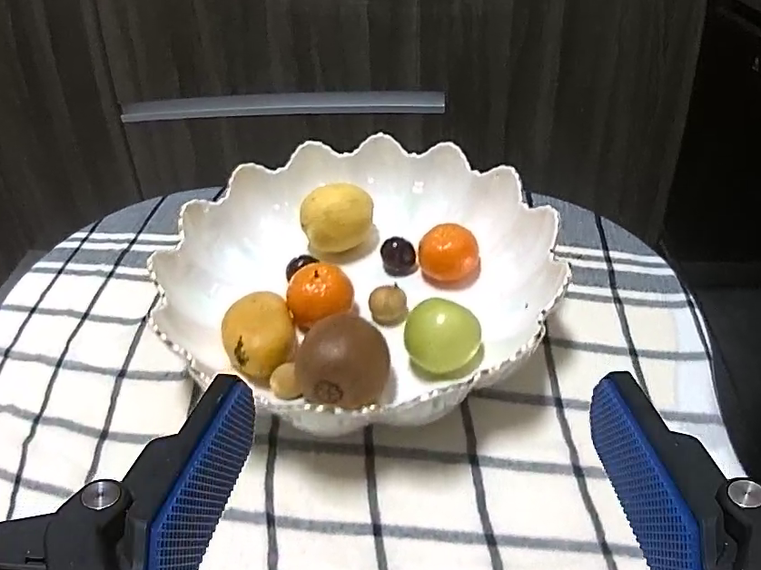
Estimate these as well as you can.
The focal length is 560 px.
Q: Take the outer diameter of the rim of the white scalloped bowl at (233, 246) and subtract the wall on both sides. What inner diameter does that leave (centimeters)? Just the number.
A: 27.2
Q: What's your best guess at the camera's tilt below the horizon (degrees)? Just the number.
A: 41
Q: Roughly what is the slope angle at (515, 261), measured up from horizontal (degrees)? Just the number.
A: 56
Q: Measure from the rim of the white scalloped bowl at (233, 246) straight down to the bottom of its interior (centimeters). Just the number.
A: 6.1
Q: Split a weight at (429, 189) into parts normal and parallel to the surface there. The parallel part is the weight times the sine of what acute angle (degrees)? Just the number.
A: 50
